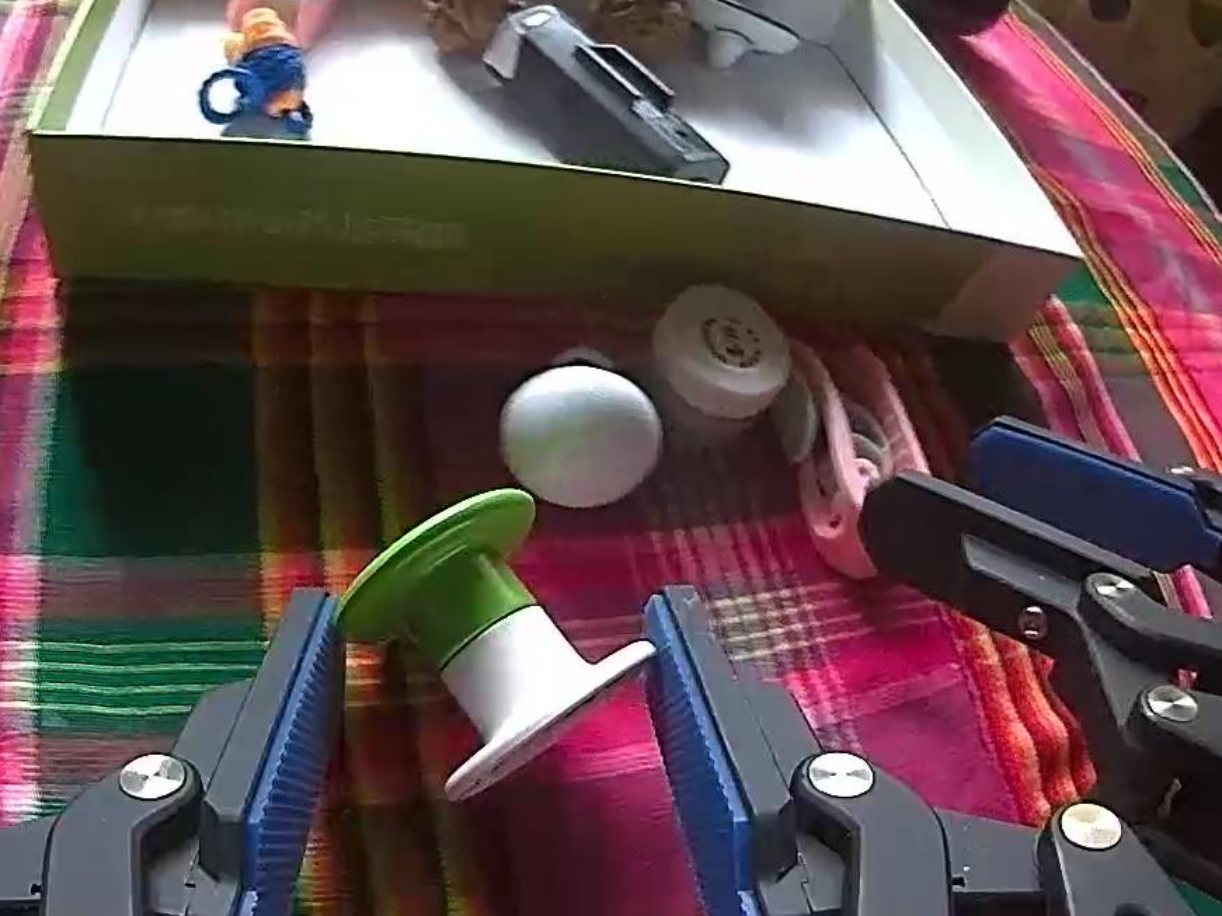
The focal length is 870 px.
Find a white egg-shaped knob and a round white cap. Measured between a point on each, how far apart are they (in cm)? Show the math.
White egg-shaped knob: pixel (581, 434), depth ≈ 13.7 cm
Round white cap: pixel (721, 349), depth ≈ 15.6 cm
Gap across the image ≈ 3.2 cm
Depth gap = 15.6 - 13.7 = 1.9 cm
Straight-line distance = sqrt(gap across the image^2 + depth gap^2) = sqrt(3.2^2 + 1.9^2) = 3.7 cm
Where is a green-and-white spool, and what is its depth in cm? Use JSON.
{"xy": [487, 651], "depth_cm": 10.7}
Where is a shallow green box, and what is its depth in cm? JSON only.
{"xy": [494, 244], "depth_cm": 16.3}
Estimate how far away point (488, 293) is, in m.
0.175
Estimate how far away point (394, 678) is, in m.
0.126
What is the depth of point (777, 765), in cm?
7.9
